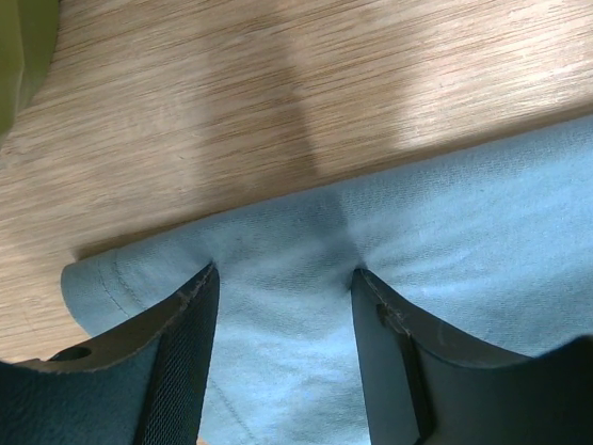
Does this frame include the cloth?
Yes.
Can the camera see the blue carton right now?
No.
What distance separates the surface at 567,84 from the surface at 74,256?
Roughly 16.8 centimeters.
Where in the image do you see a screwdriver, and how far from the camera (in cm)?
No screwdriver in view.
